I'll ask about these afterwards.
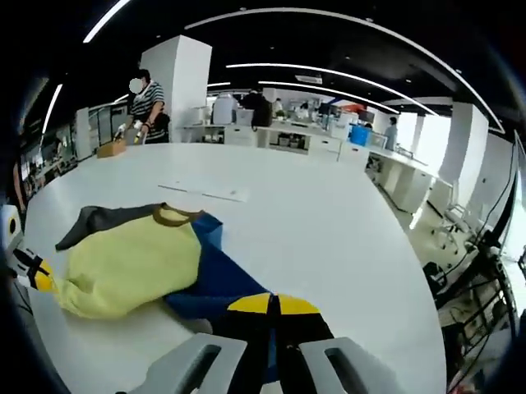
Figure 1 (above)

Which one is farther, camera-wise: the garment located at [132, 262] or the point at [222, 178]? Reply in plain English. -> Of the garment located at [132, 262] and the point at [222, 178], the one with the larger depth is the point at [222, 178].
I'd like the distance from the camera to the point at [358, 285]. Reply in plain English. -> Along the camera's viewing axis, the point at [358, 285] is 0.229 metres out.
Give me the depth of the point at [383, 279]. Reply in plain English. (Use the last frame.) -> The camera sees the point at [383, 279] at a depth of 0.234 metres.
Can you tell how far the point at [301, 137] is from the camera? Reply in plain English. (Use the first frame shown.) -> The point at [301, 137] lies at roughly 4.309 metres from the camera.
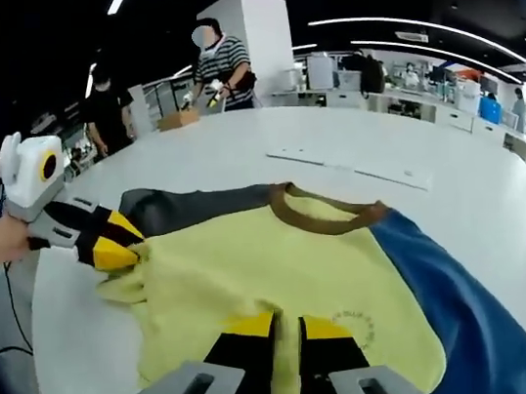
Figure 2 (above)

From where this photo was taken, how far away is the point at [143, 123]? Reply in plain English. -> The point at [143, 123] has a depth from the camera of 4.844 metres.
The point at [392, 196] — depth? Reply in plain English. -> Looking through the camera, the point at [392, 196] is about 0.227 metres away.
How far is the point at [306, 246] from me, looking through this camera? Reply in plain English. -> From where the picture was taken, the point at [306, 246] is about 0.182 metres away.
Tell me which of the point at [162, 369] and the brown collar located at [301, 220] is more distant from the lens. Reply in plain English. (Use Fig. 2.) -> From the camera's viewpoint, the farther of the point at [162, 369] and the brown collar located at [301, 220] is the brown collar located at [301, 220].
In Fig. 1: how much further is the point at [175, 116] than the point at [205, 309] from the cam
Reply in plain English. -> The distance from the camera to the point at [175, 116] exceeds that to the point at [205, 309] by 2.051 metres.
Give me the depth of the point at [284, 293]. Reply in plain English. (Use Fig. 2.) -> The point at [284, 293] sits 0.141 metres from the camera.
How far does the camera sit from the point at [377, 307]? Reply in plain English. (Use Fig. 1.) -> Looking through the camera, the point at [377, 307] is about 0.185 metres away.
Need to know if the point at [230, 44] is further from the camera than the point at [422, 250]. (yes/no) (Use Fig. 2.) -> yes
